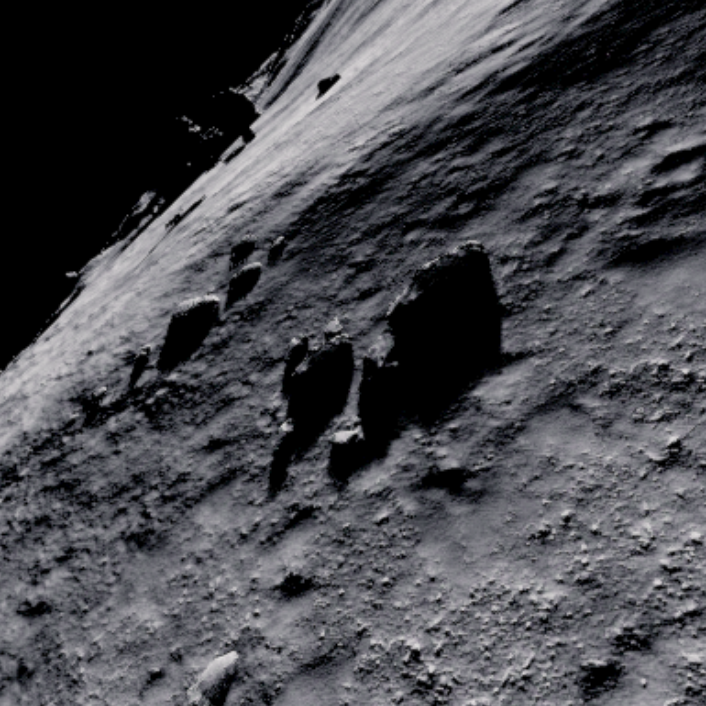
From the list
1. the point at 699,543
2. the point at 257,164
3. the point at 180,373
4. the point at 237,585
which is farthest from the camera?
the point at 257,164

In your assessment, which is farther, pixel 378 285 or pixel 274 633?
pixel 378 285

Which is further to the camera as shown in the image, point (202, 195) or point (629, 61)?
point (202, 195)

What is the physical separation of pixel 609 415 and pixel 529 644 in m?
2.61

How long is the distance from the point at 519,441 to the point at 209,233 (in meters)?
17.0

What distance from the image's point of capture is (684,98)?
930 centimetres

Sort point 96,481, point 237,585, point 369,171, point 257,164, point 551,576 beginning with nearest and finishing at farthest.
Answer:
point 551,576
point 237,585
point 96,481
point 369,171
point 257,164

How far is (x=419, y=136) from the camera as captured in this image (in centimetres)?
1526

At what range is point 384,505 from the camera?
792 cm

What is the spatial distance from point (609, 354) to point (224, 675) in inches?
244

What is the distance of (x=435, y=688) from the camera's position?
5991mm

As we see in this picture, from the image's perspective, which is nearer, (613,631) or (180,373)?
(613,631)

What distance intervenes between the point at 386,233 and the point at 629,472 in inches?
320

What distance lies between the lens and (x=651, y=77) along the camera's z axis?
10.3m

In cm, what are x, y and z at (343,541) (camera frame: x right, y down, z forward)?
(-11, 246, 795)

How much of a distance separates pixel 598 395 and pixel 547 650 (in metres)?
2.87

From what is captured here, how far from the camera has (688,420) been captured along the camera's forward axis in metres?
6.07

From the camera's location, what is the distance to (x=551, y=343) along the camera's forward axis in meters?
7.92

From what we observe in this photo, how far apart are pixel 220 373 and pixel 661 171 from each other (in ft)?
31.4

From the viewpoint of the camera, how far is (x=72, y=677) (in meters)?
9.36

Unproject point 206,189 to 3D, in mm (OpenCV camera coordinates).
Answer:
(-11003, -12433, 43772)

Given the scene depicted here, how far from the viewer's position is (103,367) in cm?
1869

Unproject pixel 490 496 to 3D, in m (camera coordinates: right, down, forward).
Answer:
(1.63, 1.66, 7.00)
